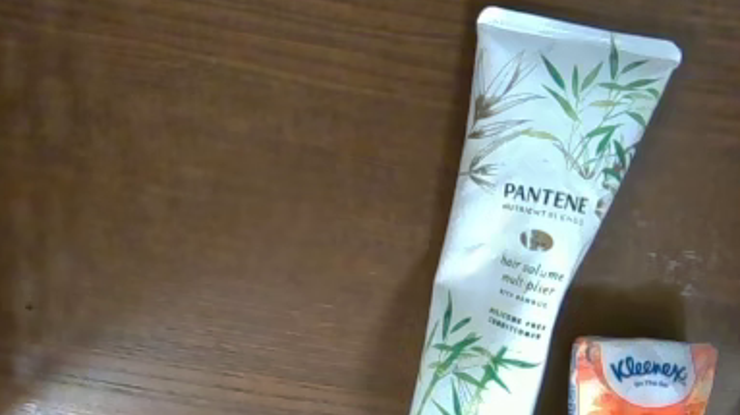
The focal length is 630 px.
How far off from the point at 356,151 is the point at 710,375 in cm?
17.0

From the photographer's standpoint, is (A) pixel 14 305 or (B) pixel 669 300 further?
(A) pixel 14 305

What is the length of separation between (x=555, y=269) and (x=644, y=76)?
0.079 m

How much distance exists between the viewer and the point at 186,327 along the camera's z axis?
29.5 cm

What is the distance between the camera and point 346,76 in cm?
27.0

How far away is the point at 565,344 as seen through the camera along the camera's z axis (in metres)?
0.281

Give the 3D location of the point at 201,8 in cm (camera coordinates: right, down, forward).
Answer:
(-7.2, -8.4, 27.0)

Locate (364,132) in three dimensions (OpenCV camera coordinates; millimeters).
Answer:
(-3, -32, 273)

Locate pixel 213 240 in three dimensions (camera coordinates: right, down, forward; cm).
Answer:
(-7.3, 1.5, 28.7)

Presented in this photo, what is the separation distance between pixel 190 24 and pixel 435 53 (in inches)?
4.13

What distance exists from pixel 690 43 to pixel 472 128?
0.299ft

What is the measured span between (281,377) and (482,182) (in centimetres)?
13.4

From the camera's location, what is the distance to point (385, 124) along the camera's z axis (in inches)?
10.71

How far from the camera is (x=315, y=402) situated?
0.296 m

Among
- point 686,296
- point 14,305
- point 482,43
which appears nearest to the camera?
point 482,43

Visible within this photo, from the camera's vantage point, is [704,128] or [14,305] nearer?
[704,128]

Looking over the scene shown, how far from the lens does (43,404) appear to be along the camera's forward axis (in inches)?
12.18

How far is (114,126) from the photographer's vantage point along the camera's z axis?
0.281m

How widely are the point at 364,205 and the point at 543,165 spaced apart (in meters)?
0.079

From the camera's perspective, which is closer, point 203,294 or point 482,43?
point 482,43

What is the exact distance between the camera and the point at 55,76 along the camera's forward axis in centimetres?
28.0

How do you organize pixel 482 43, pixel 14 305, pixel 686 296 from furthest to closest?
1. pixel 14 305
2. pixel 686 296
3. pixel 482 43

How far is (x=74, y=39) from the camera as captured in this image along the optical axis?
27.6 cm
